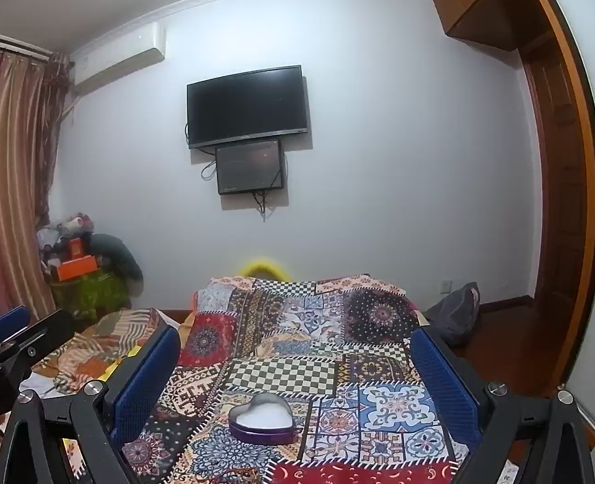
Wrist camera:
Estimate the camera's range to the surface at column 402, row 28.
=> 1.404 m
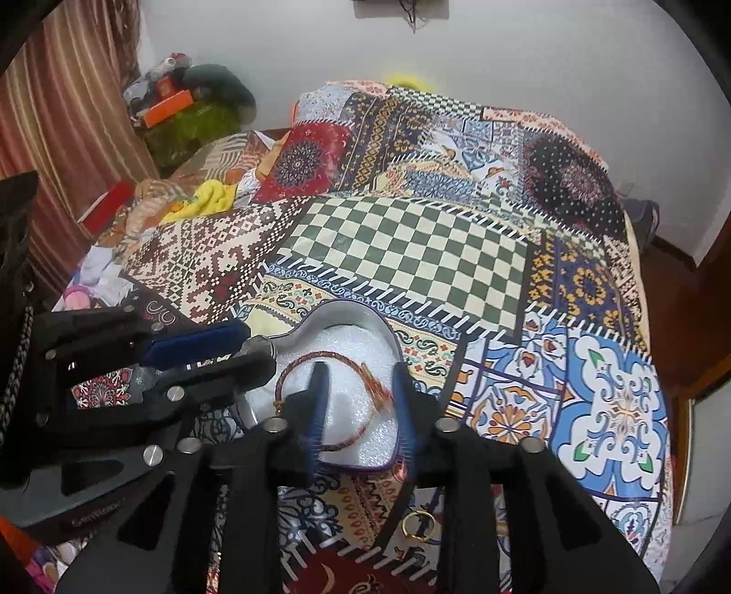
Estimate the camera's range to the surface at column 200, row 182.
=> 0.817 m
